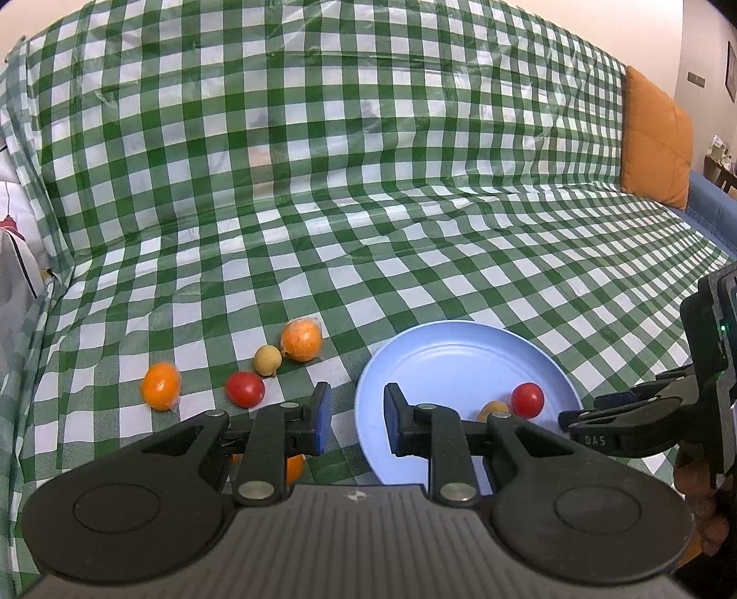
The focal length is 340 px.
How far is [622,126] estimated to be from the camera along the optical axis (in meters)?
0.724

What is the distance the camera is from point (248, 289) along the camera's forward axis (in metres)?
0.377

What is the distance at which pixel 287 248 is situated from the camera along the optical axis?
17.27 inches

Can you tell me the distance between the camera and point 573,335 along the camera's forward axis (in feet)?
1.161

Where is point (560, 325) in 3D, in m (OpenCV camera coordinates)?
(0.246, 0.022, 0.367)

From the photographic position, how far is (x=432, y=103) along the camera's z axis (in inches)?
20.47

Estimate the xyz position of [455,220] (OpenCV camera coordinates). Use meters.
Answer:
(0.150, -0.137, 0.510)

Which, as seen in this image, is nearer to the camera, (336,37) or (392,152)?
(336,37)

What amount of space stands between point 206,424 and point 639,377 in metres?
0.435

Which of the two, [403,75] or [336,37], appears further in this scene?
[403,75]

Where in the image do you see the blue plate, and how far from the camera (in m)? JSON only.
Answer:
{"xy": [442, 350], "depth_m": 0.316}

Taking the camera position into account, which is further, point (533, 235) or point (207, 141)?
point (533, 235)

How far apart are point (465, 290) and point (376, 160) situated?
0.958 feet

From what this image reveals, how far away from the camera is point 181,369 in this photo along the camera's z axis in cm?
29.3

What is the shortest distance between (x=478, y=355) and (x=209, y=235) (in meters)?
0.388

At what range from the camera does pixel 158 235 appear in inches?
17.66

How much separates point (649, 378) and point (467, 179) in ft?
1.604

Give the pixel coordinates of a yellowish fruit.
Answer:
(493,409)

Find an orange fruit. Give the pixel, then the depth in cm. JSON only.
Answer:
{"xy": [295, 468], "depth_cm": 21.7}

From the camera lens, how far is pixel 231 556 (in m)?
0.041
